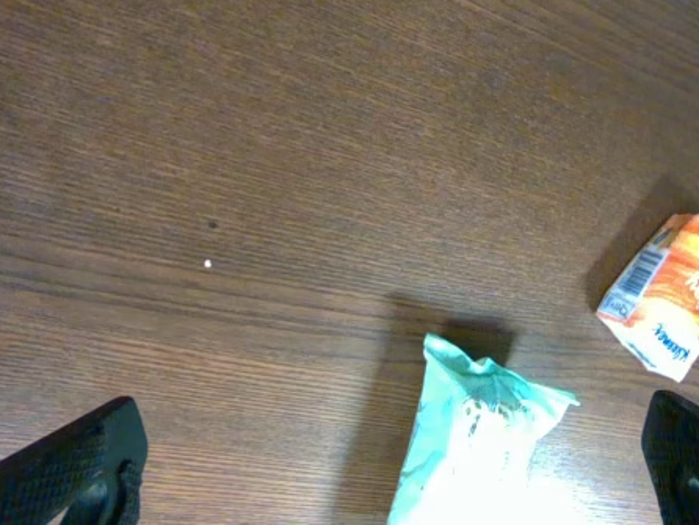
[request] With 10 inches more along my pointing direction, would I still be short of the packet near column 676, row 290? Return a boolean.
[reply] False
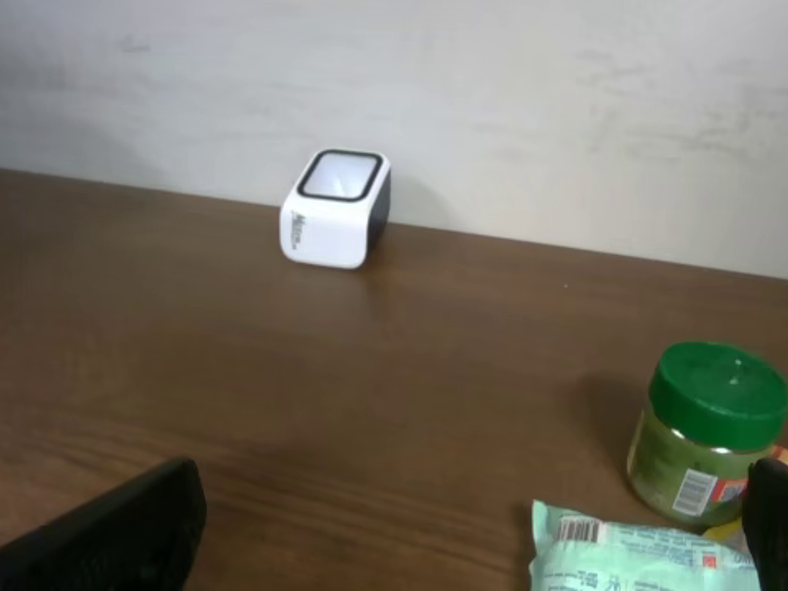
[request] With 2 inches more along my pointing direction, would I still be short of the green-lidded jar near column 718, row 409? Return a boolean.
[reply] True
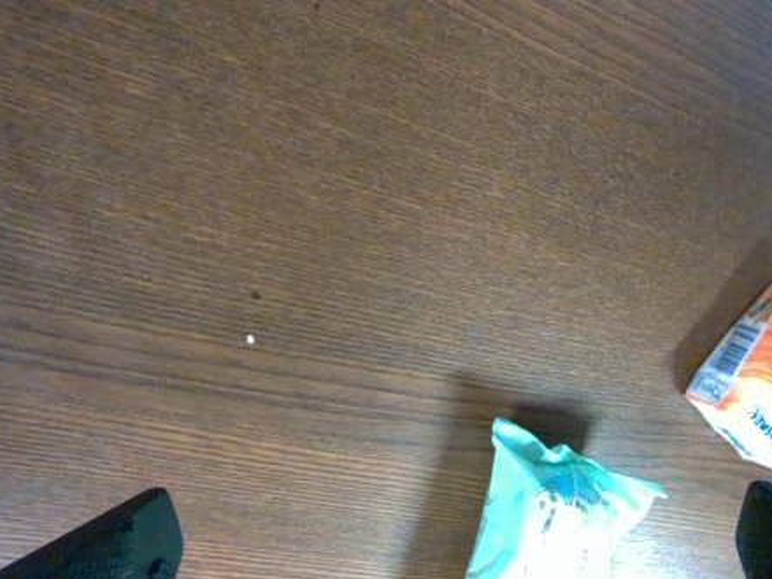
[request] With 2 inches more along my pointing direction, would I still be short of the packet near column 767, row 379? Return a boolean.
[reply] True
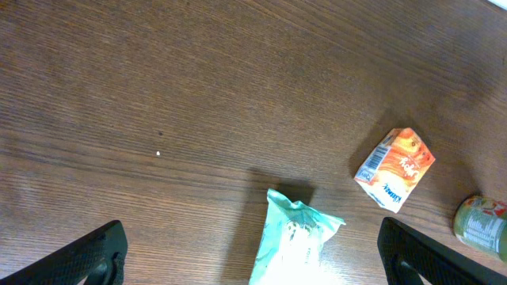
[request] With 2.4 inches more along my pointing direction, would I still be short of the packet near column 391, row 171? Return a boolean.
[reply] True
